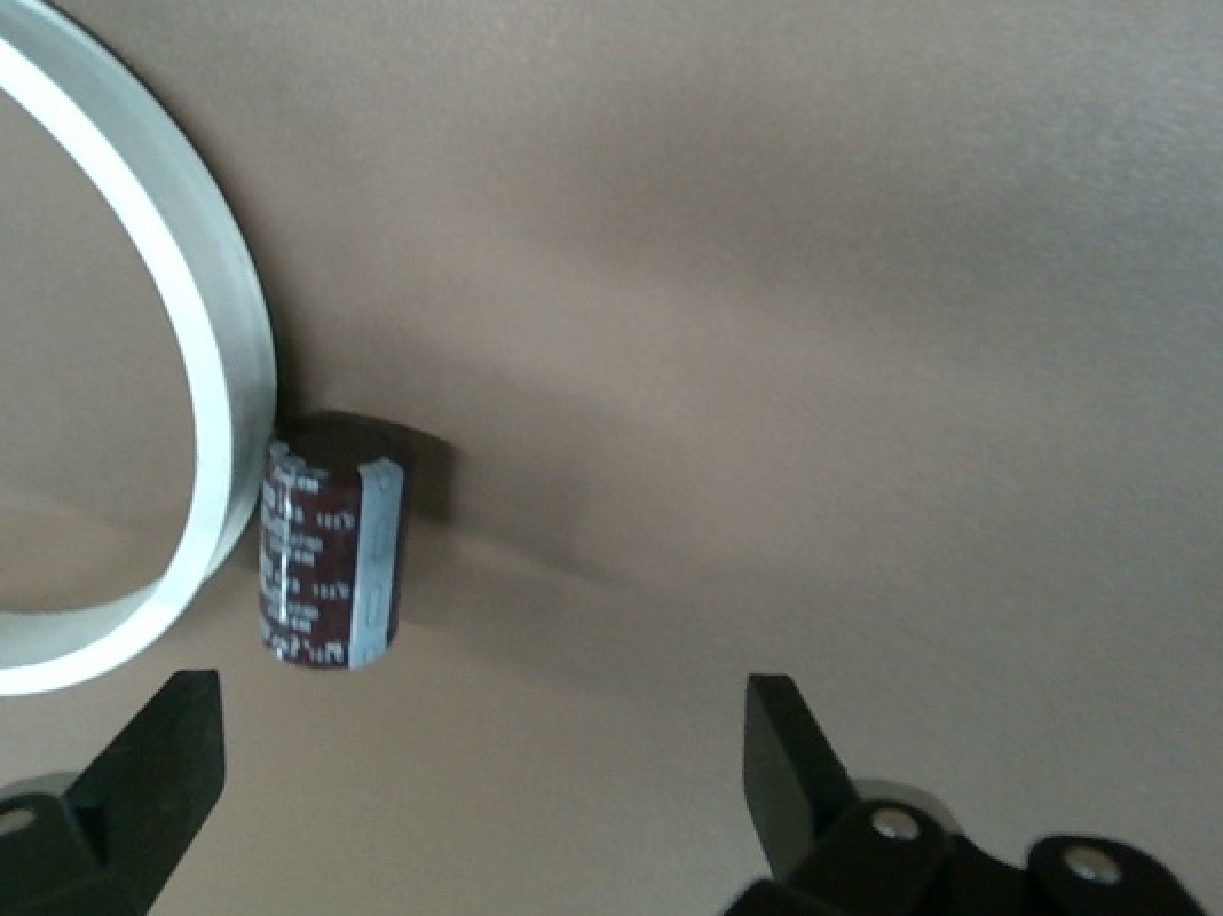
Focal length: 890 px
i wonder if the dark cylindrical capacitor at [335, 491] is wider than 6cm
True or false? false
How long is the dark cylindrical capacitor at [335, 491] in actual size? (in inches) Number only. 2.1
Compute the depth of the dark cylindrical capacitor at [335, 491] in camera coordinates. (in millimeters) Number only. 169
